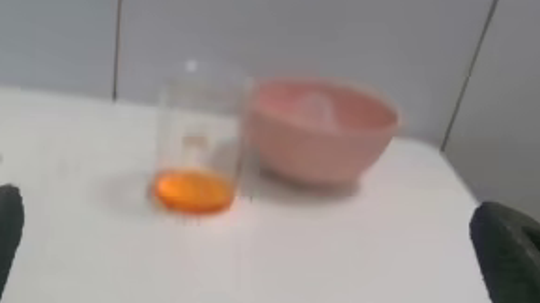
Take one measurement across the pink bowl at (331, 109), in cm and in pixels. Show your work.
Physical size ~ 12.5 cm
Edges: (247, 115), (384, 149)
Size in pixels = sqrt((384 - 247)**2 + (149 - 115)**2) = 141 px
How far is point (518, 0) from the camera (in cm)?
64.4
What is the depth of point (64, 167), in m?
0.559
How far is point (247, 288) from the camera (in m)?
0.429
